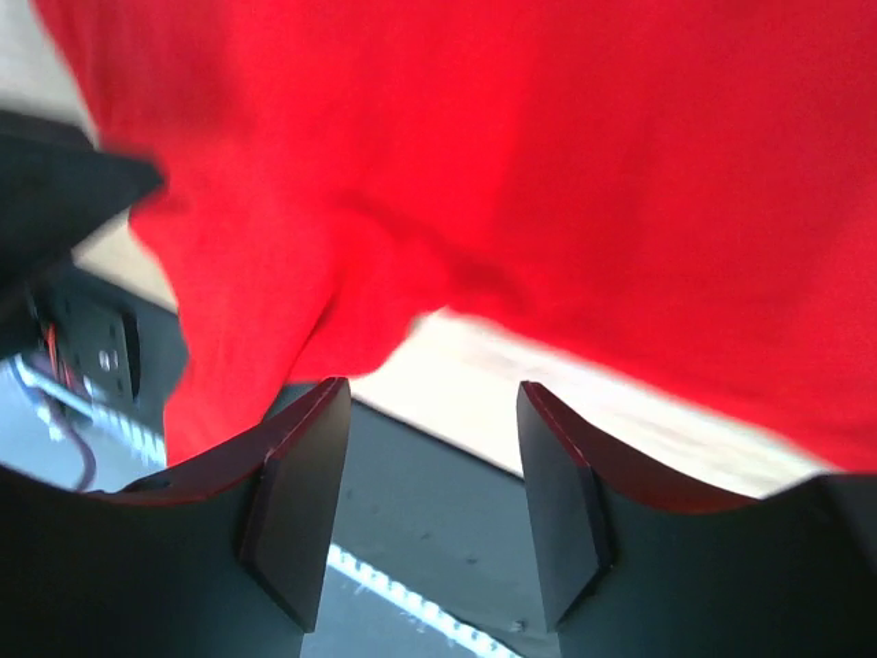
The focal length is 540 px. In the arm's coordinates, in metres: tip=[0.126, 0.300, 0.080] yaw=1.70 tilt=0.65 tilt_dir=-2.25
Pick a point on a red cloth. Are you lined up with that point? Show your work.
Red cloth: pixel (635, 184)
Where the gripper would land if it went straight down: (512, 314)
Error right in the picture: about 0.037 m
Error up in the picture: about 0.052 m
Picture right, in the arm's axes = (cos(yaw), sin(yaw)) = (cos(1.70), sin(1.70)) = (-0.129, 0.992)
Picture up, in the arm's axes = (-sin(yaw), cos(yaw)) = (-0.992, -0.129)
Move = error right * picture right + error up * picture up = 0.037 * (-0.129, 0.992) + 0.052 * (-0.992, -0.129) = (-0.056, 0.030) m
New position = tip + move = (0.126, 0.300) + (-0.056, 0.030) = (0.070, 0.330) m
Length of the move = sqrt((-0.056)^2 + 0.030^2) = 0.064 m
Lined up (within 0.02 m)? 0.064 >= 0.02, so no
